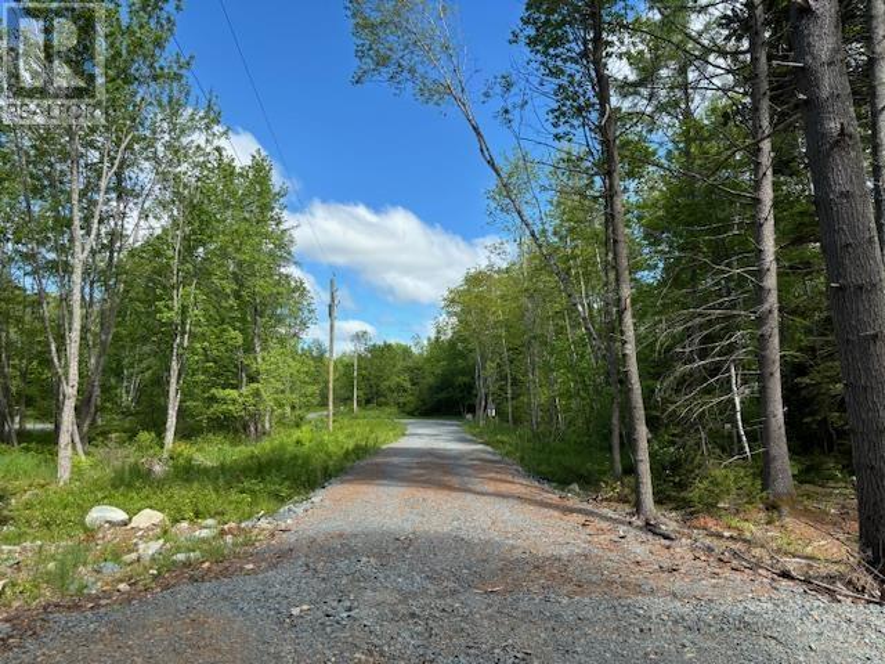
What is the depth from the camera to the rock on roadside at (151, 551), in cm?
689.8
